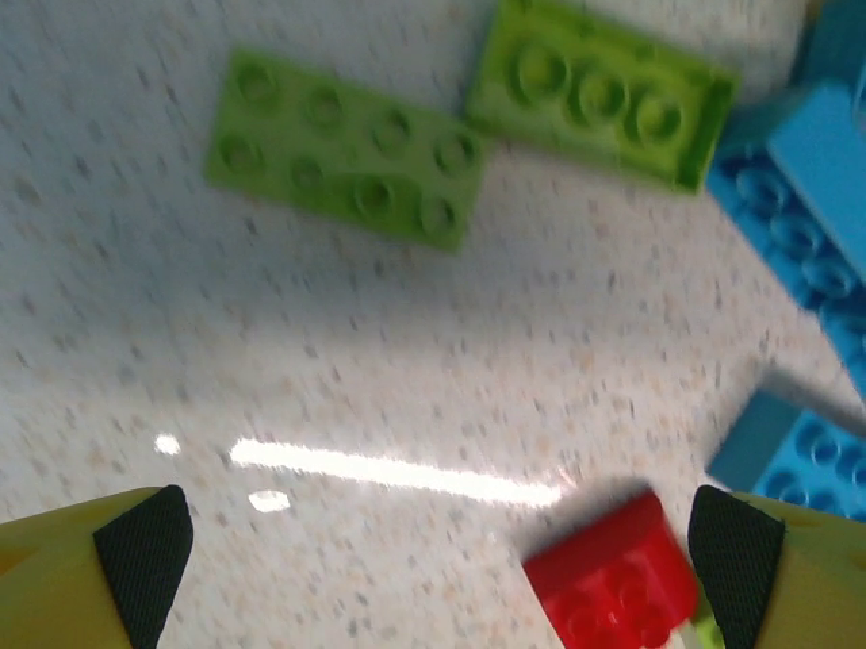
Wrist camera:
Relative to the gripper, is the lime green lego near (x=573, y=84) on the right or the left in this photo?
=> Right
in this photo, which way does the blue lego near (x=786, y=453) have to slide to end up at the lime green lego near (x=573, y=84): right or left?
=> Left
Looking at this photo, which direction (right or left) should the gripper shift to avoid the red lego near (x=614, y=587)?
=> Left
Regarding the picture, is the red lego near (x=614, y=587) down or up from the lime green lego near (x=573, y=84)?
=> Down
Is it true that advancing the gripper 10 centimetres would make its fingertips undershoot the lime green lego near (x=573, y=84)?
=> No
